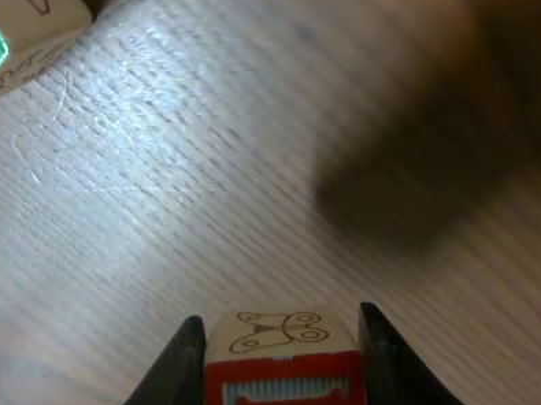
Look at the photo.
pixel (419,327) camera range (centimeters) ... 14
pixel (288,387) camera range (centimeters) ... 7
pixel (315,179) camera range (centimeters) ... 12
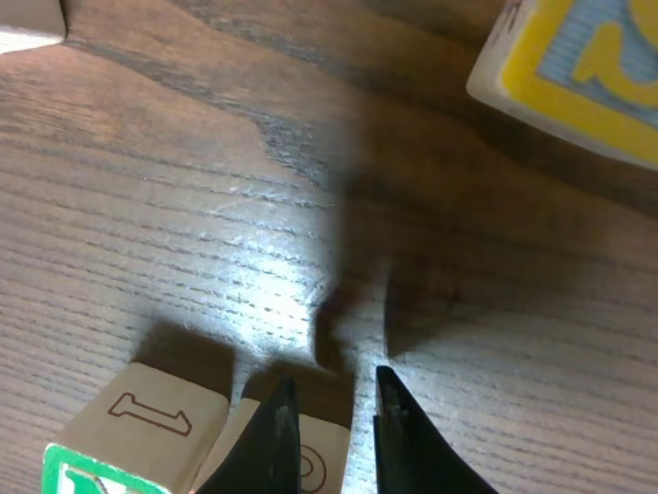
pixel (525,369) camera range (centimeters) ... 10
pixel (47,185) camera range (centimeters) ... 11
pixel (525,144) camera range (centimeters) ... 9
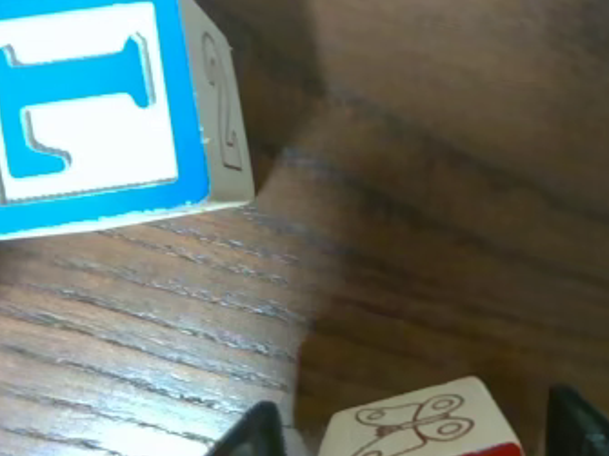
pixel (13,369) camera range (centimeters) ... 11
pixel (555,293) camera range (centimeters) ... 10
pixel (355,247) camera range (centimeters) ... 11
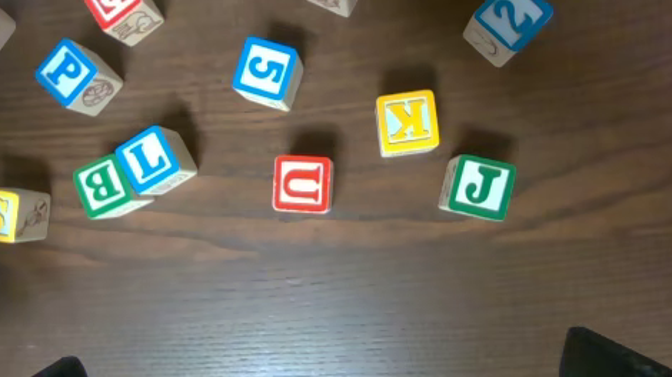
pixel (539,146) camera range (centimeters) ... 27
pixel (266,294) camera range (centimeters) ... 28
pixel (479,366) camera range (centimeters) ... 27
